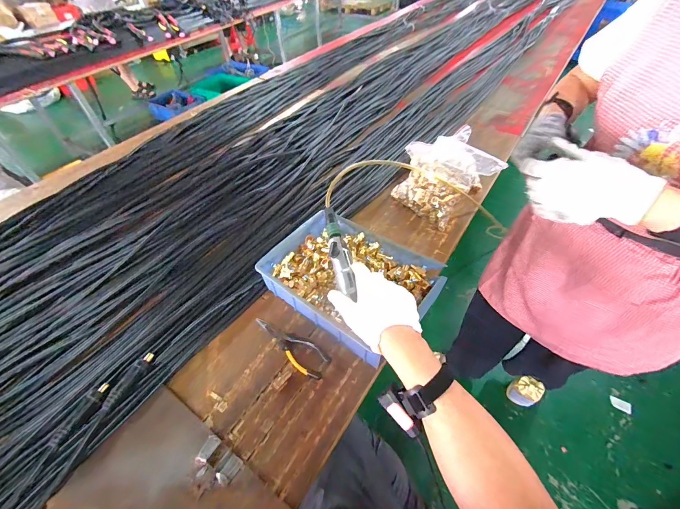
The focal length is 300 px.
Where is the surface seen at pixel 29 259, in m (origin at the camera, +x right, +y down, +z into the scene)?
(-0.685, 0.012, 0.665)

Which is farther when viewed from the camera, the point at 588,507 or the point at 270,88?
the point at 270,88

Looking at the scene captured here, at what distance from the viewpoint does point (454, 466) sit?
1.218ft

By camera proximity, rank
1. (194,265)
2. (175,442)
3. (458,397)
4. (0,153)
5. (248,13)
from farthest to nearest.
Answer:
(248,13) → (0,153) → (194,265) → (175,442) → (458,397)

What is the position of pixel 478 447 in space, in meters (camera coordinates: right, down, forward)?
(0.167, 0.233, 0.364)

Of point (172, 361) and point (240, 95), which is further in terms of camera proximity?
point (240, 95)

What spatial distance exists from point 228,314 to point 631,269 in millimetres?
731

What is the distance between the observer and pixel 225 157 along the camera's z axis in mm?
938

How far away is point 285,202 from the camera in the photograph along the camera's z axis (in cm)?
79.1

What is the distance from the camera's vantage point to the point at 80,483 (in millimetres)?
408

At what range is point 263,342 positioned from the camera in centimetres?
55.0

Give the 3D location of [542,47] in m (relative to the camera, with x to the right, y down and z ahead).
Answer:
(0.975, -0.996, 1.448)

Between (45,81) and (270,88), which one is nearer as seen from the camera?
(270,88)

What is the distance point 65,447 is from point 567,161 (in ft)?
2.620

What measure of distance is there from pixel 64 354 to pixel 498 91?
1.503 m

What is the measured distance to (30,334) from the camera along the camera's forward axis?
0.559 m

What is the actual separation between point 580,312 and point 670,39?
1.590 ft

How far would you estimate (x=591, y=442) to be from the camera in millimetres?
1028

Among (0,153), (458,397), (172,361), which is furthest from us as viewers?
(0,153)

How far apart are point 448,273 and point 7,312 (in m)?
1.441

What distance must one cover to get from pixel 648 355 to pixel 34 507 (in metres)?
1.107

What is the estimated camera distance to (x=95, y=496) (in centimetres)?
39.9

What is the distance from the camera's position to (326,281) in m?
0.576
